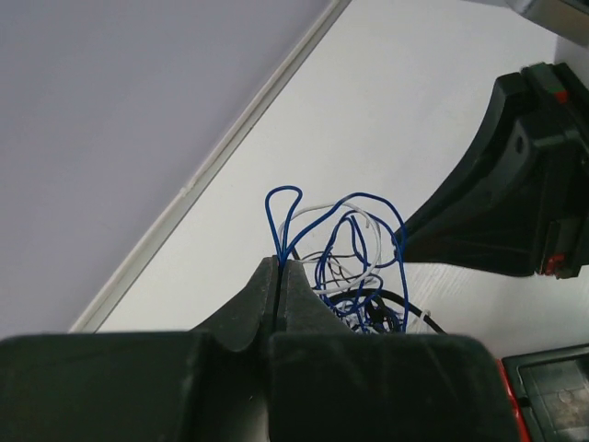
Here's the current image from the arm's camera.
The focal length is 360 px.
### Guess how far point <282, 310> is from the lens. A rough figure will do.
9 cm, roughly.

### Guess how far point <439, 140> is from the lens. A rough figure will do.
48 cm, roughly.

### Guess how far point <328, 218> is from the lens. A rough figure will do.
48 cm, roughly.

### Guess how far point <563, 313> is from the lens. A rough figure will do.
37 cm, roughly.

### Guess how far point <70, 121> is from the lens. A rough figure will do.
40 cm, roughly.

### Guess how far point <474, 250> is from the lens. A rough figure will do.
21 cm, roughly.

